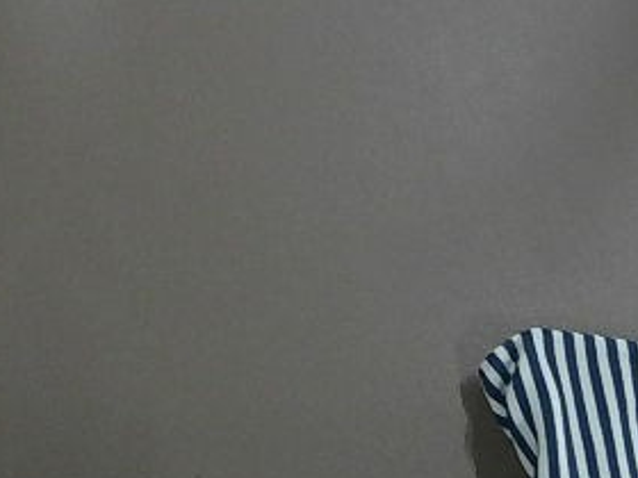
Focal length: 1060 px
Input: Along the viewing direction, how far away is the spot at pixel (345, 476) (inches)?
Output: 11.4
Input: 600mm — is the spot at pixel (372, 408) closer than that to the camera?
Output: Yes
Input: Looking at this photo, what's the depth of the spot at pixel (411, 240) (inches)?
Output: 13.0
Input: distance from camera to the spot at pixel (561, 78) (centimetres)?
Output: 37.6
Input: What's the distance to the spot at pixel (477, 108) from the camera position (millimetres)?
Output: 361
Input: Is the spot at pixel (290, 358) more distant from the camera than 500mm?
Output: No
